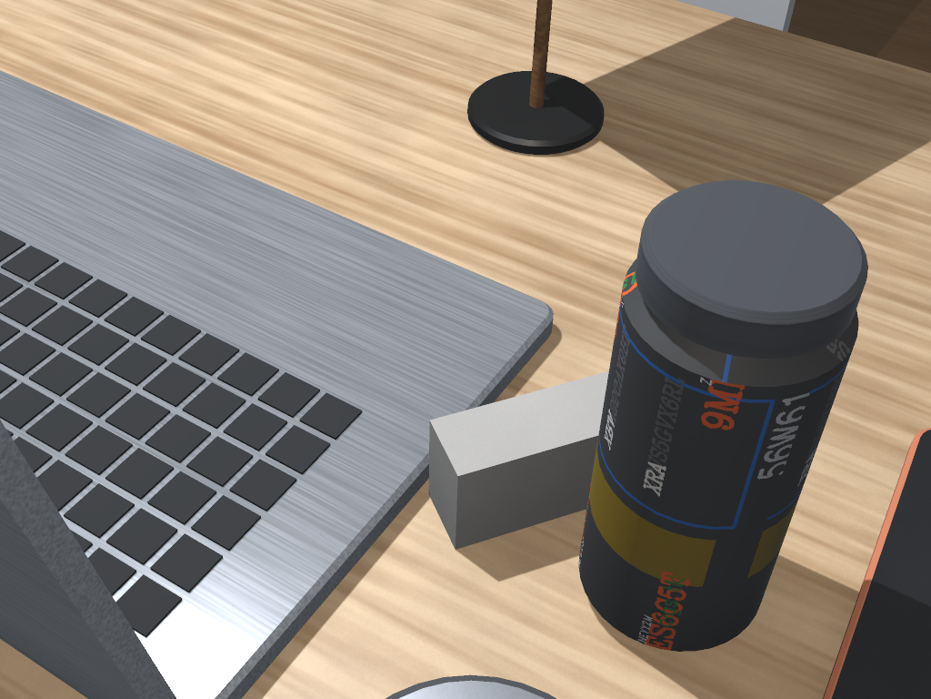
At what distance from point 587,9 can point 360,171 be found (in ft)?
0.666

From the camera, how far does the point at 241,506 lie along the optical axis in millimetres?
384

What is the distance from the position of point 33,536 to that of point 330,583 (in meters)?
0.151

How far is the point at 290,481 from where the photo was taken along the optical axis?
0.393m

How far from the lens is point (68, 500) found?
0.384m

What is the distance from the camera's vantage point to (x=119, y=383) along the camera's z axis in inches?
16.65

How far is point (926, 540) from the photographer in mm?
388

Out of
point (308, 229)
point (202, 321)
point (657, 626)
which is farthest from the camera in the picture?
point (308, 229)

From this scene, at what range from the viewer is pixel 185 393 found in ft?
1.379

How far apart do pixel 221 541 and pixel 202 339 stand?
9.7 centimetres

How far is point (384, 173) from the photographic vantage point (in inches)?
21.42

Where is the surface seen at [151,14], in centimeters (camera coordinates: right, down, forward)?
(-17.5, -18.7, 64.7)

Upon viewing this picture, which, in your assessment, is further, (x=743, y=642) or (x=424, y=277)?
(x=424, y=277)

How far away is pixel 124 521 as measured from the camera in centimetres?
37.9

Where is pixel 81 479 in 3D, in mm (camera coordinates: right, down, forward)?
(-129, 44, 390)

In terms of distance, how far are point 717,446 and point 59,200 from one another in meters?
0.331

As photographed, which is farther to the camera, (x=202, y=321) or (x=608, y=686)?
(x=202, y=321)
